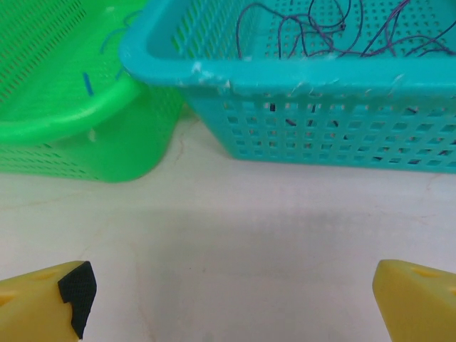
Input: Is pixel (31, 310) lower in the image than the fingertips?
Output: Yes.
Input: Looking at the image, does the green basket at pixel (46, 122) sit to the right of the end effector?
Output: No.
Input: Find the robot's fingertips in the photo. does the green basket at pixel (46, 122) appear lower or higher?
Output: The green basket at pixel (46, 122) is higher in the photo.
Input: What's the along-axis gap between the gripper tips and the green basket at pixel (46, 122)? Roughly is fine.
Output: Something like 2 inches.
